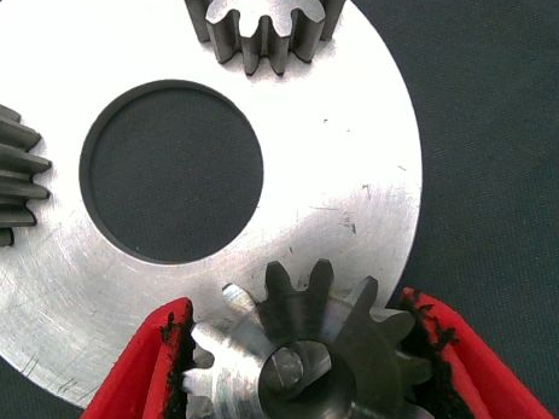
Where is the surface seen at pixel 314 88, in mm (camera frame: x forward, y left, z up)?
(132, -10, 35)

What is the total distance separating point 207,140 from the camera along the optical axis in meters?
0.136

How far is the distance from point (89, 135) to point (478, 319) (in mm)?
126

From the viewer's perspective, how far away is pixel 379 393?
0.077 meters

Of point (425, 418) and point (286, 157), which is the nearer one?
point (425, 418)

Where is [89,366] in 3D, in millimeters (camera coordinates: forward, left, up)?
(129, 53, -44)

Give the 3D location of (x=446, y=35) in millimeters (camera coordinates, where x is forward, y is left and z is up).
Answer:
(142, -51, 54)

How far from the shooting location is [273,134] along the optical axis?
13.1cm

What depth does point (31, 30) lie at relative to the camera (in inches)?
5.02

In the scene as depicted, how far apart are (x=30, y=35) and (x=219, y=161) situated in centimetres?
6.5

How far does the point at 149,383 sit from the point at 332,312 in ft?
0.109

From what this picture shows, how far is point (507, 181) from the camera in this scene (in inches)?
5.59

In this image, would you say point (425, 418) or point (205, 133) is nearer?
point (425, 418)

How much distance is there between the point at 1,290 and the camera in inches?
5.00

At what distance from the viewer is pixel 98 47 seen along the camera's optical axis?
12.9 centimetres

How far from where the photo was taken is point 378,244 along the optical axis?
5.25 inches

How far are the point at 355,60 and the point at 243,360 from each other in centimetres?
9.1

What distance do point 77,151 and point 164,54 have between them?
37 mm

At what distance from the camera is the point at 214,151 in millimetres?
136
